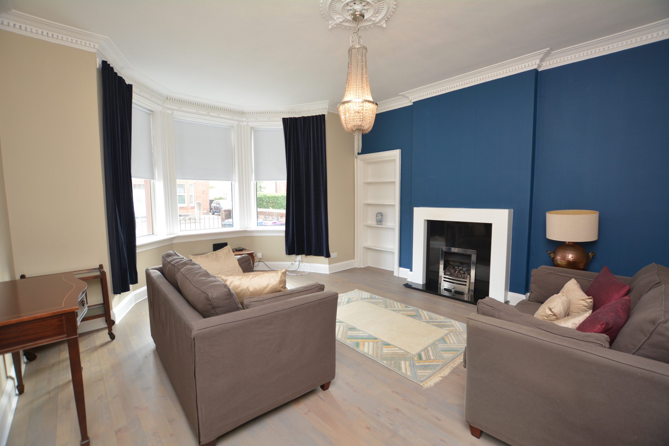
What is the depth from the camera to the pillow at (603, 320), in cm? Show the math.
Opposite edges: (576, 329), (629, 296)
Actual size parallel to the image plane ≈ 33.9 cm
Apparent size = √((629 − 576)² + (329 − 296)²) = 62 px
Focal length ≈ 280 px
Depth = focal length × actual size / apparent size = 280 × 33.9 / 62 = 153.1 cm
